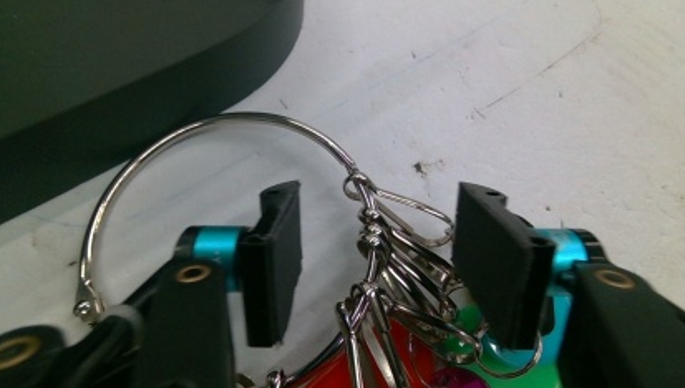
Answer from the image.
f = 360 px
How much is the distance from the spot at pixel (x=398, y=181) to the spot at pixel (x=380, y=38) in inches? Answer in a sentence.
The real-world distance between the spot at pixel (x=398, y=181) and the spot at pixel (x=380, y=38) is approximately 2.9 inches.

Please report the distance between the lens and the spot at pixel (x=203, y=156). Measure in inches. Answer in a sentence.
The spot at pixel (x=203, y=156) is at a depth of 5.0 inches.

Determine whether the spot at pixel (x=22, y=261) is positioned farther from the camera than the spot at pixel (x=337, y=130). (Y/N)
N

